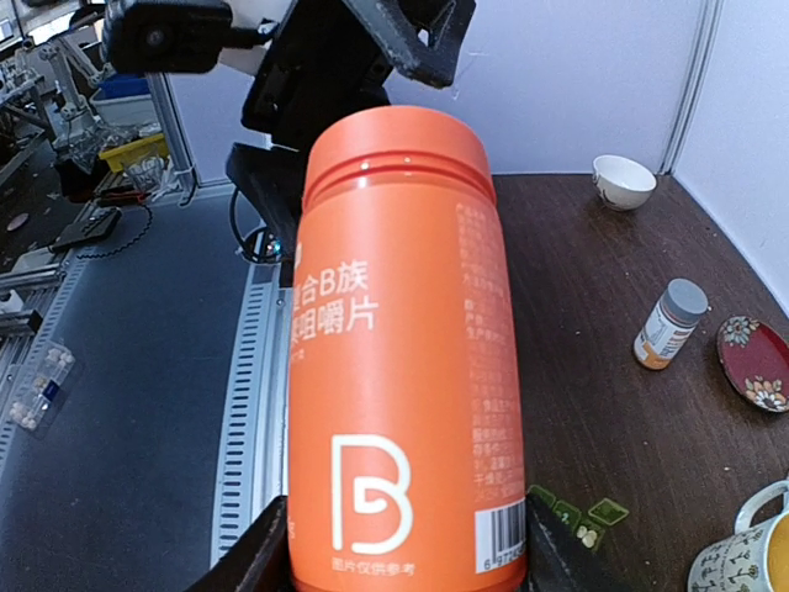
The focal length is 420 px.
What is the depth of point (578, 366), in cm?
44.9
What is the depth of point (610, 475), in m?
0.357
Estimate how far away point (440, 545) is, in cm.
6.0
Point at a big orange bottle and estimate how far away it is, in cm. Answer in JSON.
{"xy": [401, 345], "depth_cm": 7.2}
